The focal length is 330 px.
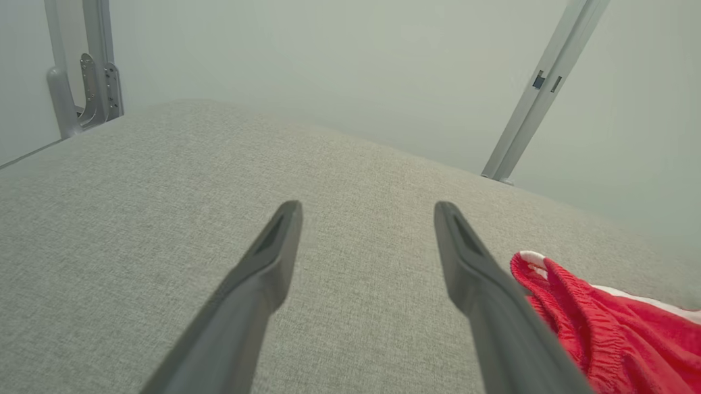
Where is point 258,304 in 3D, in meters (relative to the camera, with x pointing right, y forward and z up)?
(-0.021, 0.074, -0.024)

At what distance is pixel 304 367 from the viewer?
0.197 metres

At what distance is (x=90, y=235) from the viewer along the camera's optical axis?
0.237 m

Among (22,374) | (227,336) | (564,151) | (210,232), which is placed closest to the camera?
(227,336)

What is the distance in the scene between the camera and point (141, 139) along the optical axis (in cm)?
35.5

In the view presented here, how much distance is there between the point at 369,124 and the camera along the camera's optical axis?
2.593ft

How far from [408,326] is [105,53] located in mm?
959

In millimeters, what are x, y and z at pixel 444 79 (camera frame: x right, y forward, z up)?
(205, 712, 258)

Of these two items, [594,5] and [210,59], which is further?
[210,59]

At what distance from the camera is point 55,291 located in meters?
0.200

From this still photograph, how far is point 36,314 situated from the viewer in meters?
0.187

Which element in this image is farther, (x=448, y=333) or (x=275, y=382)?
(x=448, y=333)

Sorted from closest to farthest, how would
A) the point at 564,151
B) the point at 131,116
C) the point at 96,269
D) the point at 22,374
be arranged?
the point at 22,374 → the point at 96,269 → the point at 131,116 → the point at 564,151

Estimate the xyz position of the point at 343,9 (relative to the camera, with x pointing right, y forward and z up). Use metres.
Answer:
(-0.014, 0.671, 0.388)

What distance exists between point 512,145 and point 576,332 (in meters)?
0.637

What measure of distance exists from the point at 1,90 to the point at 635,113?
4.210 feet

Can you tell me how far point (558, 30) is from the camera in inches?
24.76

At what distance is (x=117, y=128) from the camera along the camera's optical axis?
0.378 m

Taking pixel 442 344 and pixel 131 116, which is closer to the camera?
pixel 442 344

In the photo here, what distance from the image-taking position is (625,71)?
0.649m

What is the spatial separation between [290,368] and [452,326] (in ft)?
0.389

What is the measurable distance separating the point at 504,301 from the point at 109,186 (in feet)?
1.050

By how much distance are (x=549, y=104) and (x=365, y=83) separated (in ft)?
1.350
